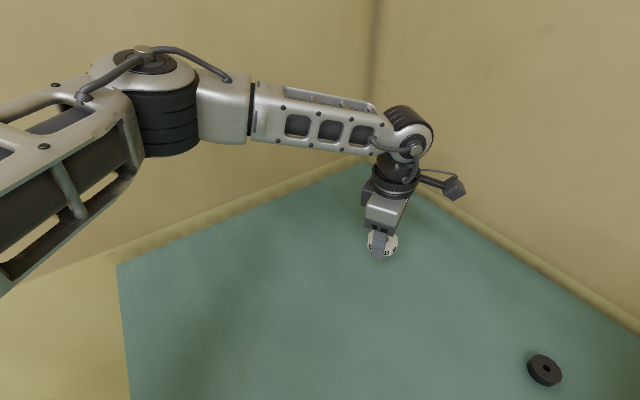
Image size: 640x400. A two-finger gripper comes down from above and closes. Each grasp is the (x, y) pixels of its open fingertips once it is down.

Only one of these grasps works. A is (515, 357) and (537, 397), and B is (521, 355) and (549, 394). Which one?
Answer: B

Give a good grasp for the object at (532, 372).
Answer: [[521, 352], [562, 394]]

